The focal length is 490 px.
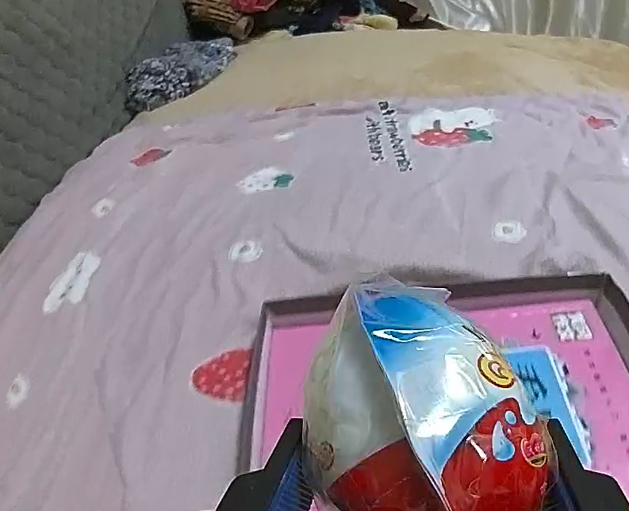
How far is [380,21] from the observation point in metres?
1.712

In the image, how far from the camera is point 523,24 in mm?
2195

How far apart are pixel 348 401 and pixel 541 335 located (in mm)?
337

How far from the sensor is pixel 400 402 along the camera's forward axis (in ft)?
0.267

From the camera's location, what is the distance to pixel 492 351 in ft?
0.305

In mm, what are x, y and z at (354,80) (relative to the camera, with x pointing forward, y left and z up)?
(1007, -71, 375)

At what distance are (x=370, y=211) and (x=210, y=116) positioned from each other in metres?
0.482

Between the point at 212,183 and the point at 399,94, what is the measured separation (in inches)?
16.97

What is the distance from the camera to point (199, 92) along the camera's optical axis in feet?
3.652

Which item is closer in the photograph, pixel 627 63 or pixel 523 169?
pixel 523 169

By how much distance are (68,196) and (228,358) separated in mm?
447

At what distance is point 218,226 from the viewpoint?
556 millimetres

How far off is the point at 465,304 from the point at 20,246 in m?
0.577

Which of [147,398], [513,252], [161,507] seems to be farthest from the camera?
[513,252]

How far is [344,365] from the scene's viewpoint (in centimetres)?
9.3

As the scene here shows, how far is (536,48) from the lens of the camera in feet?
3.874

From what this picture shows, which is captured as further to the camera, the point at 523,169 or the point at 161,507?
the point at 523,169

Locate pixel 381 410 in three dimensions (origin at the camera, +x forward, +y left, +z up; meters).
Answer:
(0.083, -0.011, -0.027)

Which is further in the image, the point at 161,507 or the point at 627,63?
the point at 627,63

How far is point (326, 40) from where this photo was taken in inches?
54.66

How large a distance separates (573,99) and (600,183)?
1.164 ft

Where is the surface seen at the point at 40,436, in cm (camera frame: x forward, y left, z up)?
(35.5, 24.6, -14.2)

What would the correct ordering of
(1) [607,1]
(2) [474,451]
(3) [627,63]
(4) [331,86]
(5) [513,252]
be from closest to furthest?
(2) [474,451] → (5) [513,252] → (4) [331,86] → (3) [627,63] → (1) [607,1]
